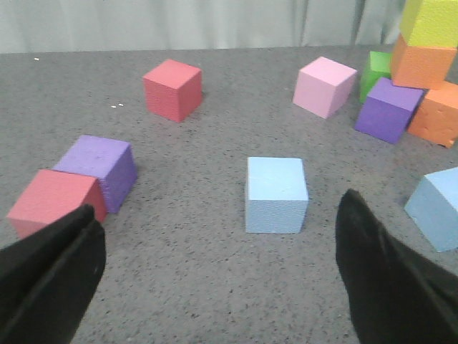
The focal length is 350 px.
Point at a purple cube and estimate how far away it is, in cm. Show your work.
Pixel: (388, 107)
Endpoints: (375, 137), (399, 86)
Span in pixels = sqrt((399 - 375)**2 + (137 - 86)**2) = 56 px
Real span ~ 7.5 cm
Depth = focal length * real span / span in pixels = 350 * 7.5 / 56 = 46.9 cm
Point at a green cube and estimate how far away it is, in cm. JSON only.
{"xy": [377, 64], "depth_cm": 53.5}
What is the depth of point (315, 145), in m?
0.49
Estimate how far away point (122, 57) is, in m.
0.67
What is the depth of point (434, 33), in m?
0.44
